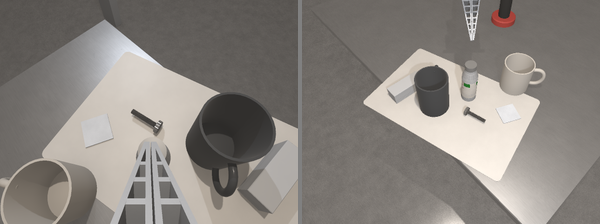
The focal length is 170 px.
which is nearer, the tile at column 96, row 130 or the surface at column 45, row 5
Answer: The tile at column 96, row 130.
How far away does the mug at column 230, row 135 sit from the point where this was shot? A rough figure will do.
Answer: Approx. 0.3 metres.
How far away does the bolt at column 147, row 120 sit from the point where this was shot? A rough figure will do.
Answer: Approx. 0.3 metres.
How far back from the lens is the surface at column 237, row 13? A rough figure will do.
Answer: Approx. 1.4 metres.
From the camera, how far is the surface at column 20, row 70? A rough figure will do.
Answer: Approx. 1.3 metres.
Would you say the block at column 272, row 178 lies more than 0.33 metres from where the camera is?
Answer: No.
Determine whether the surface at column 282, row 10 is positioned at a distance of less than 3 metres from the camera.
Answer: Yes.
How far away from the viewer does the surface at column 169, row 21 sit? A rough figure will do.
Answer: Approx. 1.4 metres.
